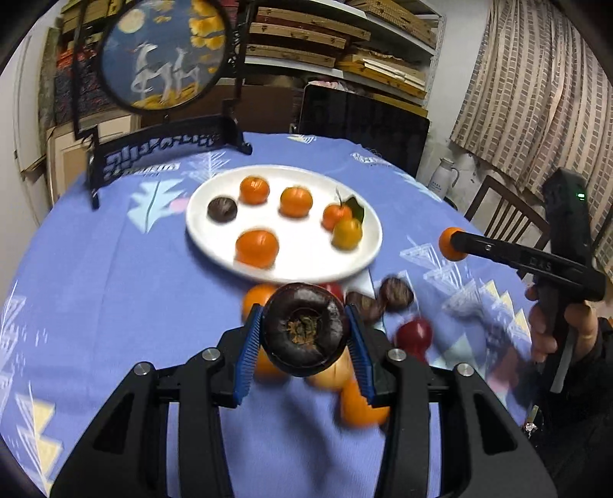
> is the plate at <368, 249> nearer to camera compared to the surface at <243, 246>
nope
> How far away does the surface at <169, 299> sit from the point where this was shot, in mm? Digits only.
203
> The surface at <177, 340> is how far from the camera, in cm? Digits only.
17.4
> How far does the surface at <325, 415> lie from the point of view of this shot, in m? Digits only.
0.151
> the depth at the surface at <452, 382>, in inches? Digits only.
2.3
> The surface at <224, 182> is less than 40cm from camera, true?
yep
